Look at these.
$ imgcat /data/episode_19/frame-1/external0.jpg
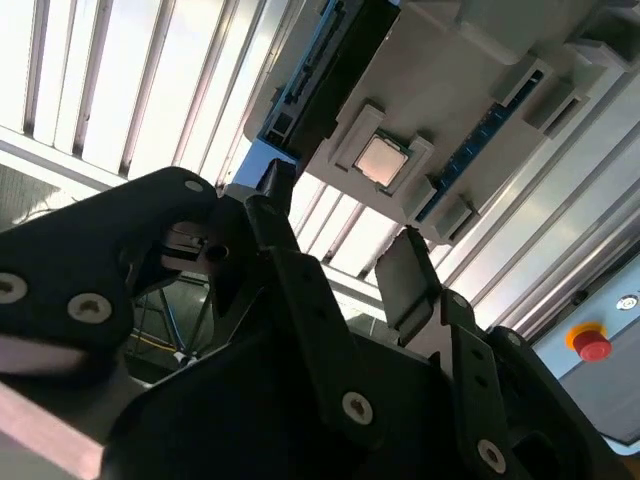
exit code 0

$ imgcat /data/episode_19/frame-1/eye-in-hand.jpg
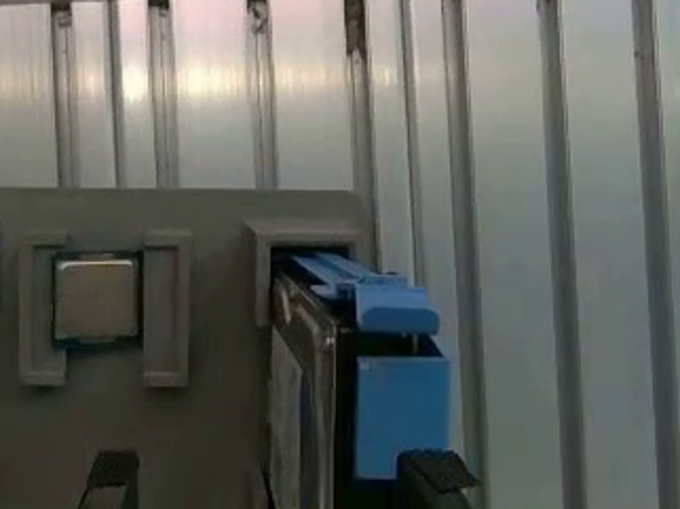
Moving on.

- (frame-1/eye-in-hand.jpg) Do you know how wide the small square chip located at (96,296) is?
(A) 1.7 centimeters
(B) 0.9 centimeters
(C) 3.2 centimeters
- (C) 3.2 centimeters
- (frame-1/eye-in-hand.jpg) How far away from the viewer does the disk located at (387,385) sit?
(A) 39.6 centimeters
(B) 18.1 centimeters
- (B) 18.1 centimeters
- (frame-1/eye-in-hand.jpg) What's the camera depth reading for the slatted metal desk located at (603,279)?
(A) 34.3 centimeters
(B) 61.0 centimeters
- (A) 34.3 centimeters
